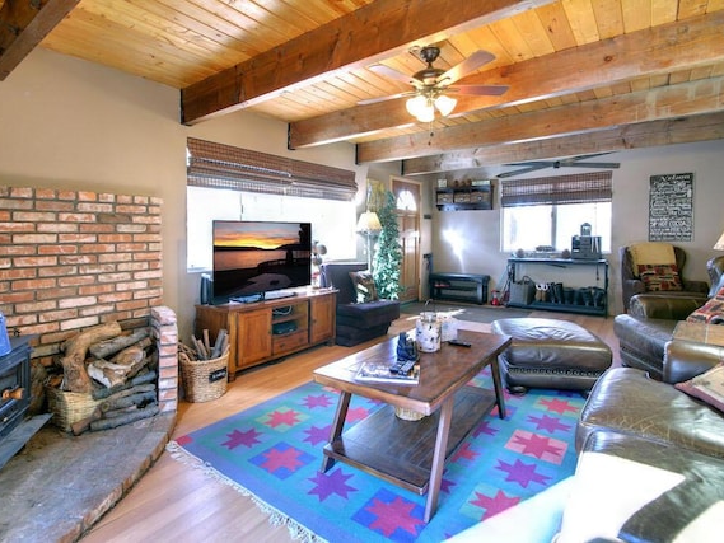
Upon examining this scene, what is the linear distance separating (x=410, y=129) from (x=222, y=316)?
305cm

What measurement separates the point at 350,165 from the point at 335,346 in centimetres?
251

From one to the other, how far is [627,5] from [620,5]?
0.15ft

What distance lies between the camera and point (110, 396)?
2420 millimetres

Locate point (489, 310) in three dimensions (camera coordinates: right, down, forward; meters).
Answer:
(2.05, 0.64, 6.59)

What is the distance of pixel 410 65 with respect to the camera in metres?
3.00

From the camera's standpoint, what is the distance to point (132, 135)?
10.2 feet

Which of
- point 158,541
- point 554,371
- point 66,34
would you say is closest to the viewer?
point 158,541

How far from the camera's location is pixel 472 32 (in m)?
2.53

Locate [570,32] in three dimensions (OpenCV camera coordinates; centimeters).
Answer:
(132, -152, 262)

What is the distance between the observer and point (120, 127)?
302 centimetres

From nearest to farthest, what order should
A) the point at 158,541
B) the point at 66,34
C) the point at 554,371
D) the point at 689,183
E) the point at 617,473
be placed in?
the point at 617,473 → the point at 158,541 → the point at 66,34 → the point at 554,371 → the point at 689,183

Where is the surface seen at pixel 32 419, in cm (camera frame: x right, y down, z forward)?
(-177, 80, 212)

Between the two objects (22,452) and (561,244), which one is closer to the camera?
(22,452)

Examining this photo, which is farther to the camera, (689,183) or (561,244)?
(561,244)

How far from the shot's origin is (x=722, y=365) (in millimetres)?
1874

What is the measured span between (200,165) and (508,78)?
2656 mm

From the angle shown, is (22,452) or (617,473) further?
(22,452)

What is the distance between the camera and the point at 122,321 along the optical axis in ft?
9.31

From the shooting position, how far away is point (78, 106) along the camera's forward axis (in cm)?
278

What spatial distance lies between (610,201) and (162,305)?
625cm

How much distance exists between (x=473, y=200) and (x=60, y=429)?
6.59 metres

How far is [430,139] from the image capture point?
16.0 feet
